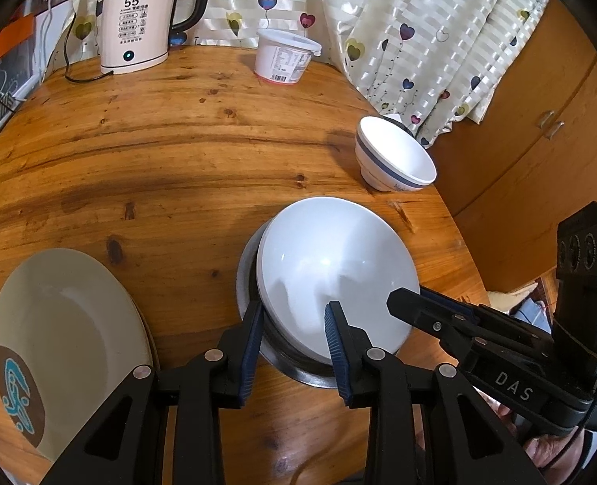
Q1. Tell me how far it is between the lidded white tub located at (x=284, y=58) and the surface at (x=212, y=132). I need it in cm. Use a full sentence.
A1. The actual distance between the lidded white tub located at (x=284, y=58) and the surface at (x=212, y=132) is close to 20.7 centimetres.

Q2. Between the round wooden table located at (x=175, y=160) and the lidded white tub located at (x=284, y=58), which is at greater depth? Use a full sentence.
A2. Between the lidded white tub located at (x=284, y=58) and the round wooden table located at (x=175, y=160), the one that lies farther from the camera is the lidded white tub.

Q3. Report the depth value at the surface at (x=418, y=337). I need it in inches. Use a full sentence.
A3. The camera sees the surface at (x=418, y=337) at a depth of 8.2 inches.

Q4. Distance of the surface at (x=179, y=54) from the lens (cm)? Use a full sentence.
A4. The surface at (x=179, y=54) is at a depth of 34.5 centimetres.

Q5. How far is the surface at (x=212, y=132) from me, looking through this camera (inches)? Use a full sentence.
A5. The distance between the lens and the surface at (x=212, y=132) is 9.7 inches.

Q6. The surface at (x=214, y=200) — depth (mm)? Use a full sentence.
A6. The distance from the camera to the surface at (x=214, y=200) is 204 millimetres.

